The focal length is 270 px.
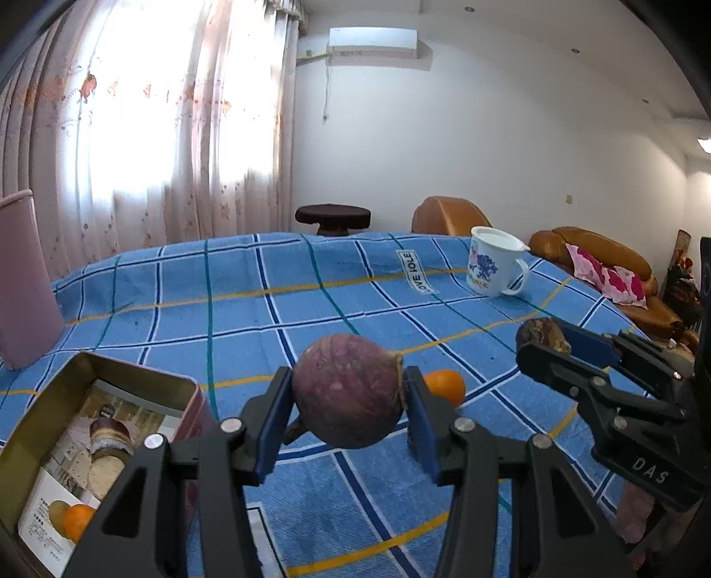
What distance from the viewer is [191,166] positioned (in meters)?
1.050

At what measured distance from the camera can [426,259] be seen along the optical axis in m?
0.441

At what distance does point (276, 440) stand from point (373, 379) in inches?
1.61

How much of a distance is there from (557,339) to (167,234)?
1.452m

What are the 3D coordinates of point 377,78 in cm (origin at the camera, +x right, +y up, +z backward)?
(27.1, 204.2, -182.3)

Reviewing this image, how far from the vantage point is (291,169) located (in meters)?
2.246

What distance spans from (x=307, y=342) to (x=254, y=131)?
1991 millimetres

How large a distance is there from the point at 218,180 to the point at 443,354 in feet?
5.251

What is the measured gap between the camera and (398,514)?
0.408 feet

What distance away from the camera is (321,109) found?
6.668ft

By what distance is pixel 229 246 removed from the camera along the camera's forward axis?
1.199ft

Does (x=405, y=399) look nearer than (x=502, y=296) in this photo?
Yes

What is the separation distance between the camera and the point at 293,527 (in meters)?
0.113

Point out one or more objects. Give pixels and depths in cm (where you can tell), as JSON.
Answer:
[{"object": "round purple fruit", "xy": [348, 390], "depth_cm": 9.2}, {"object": "open metal tin", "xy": [40, 445]}, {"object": "blue checked tablecloth", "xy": [249, 311], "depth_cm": 31.3}]

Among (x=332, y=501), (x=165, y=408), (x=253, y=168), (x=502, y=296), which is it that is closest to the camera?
(x=332, y=501)

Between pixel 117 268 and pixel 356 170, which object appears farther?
pixel 356 170

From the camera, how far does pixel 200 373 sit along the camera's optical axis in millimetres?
216

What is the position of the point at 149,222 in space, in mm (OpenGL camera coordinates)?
(-880, 363, -936)
